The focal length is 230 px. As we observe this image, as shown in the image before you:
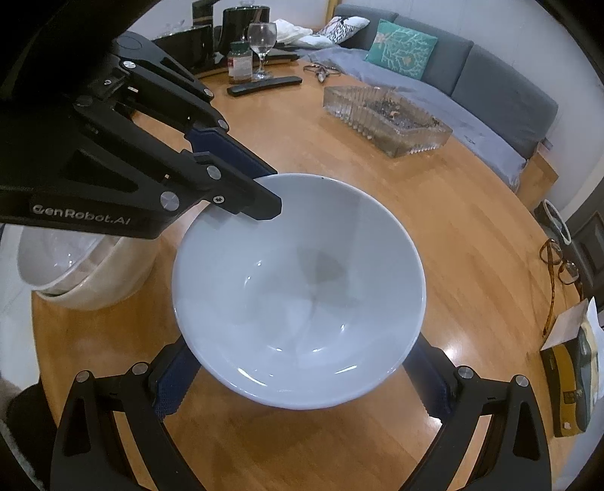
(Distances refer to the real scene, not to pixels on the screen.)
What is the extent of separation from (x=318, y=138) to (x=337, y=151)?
33 millimetres

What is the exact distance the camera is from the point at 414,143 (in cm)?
24.3

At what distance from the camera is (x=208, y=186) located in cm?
8.0

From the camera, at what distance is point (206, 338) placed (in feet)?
0.305

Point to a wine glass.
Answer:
(261, 42)

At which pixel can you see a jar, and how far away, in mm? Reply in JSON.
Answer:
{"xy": [240, 62], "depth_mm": 318}

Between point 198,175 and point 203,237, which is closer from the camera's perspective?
point 198,175

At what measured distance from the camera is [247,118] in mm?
278

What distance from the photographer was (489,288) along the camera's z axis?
177 millimetres

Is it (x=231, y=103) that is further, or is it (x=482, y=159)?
(x=482, y=159)

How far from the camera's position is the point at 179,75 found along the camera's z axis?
82mm

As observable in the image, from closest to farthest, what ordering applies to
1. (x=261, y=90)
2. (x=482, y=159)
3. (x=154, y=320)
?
(x=154, y=320) < (x=261, y=90) < (x=482, y=159)

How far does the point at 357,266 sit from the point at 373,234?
0.86 inches

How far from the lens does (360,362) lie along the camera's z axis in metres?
0.101

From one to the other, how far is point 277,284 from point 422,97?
116.7cm

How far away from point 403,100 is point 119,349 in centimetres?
49.5

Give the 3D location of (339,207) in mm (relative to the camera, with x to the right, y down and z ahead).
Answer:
(22, -28, 129)

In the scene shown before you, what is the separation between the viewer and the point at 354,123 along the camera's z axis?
272 mm

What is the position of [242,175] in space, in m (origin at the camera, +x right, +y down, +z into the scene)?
(-0.027, -0.037, 0.098)
